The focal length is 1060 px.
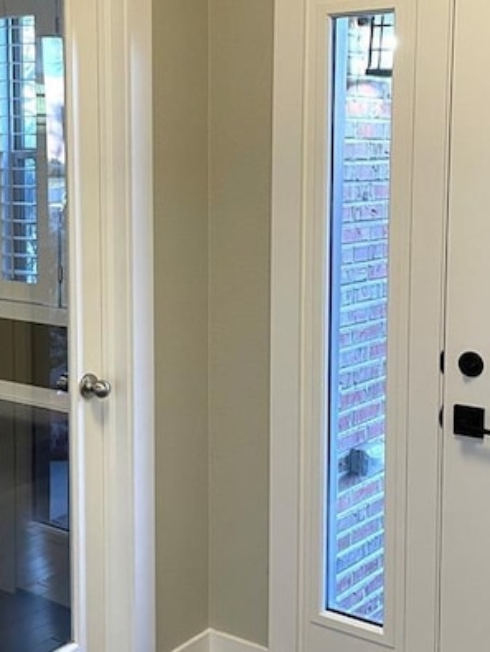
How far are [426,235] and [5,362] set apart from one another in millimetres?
1102

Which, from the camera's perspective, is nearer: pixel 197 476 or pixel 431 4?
pixel 431 4

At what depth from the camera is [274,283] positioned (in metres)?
2.95

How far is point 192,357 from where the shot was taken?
3.08m

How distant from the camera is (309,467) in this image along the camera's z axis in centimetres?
299

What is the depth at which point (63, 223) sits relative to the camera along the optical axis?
8.83ft

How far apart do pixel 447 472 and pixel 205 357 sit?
0.78 metres

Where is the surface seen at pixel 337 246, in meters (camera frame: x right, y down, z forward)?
(0.25, -0.22, 2.88)

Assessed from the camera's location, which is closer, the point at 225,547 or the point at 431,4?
the point at 431,4

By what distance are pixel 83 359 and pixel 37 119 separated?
2.09 ft

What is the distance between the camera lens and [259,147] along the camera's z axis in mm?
2944

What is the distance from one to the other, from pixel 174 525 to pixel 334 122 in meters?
1.22

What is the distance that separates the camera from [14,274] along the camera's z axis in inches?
103

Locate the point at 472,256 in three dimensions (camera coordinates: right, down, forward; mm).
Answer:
(554, -172, 2638)

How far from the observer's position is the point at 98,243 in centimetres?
276

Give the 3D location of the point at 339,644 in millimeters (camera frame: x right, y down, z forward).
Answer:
(252, 867, 3004)

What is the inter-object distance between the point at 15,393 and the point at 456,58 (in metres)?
1.37

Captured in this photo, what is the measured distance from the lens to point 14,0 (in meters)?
2.49

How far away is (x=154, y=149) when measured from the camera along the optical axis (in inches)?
111

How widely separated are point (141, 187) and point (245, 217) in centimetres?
36
